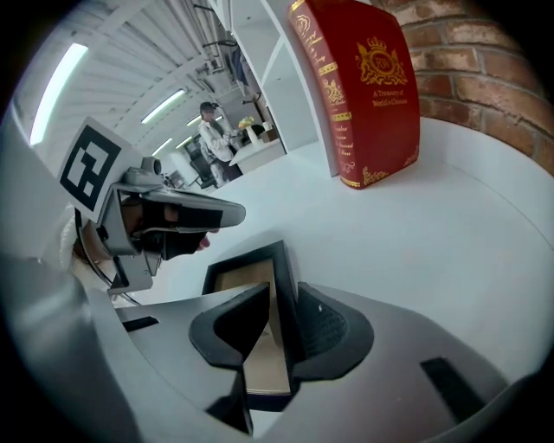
> Let me know the depth of the point at x=315, y=138. Tell me briefly.
41.3 cm, roughly.
> What's the distance to the point at x=245, y=139 from the camera position? Tell me briefly.
Depth: 197.1 cm.
> Where along the depth axis is the point at x=283, y=157, counting from the camera? Tell me briefly.
It's 43.3 cm away.
> Work out how far the point at x=245, y=144 is from the camera's viewpoint. Tell me briefly.
Its depth is about 201.0 cm.
> In this picture, how far from the camera is the point at x=233, y=218? Tell me briefly.
About 14.1 cm.
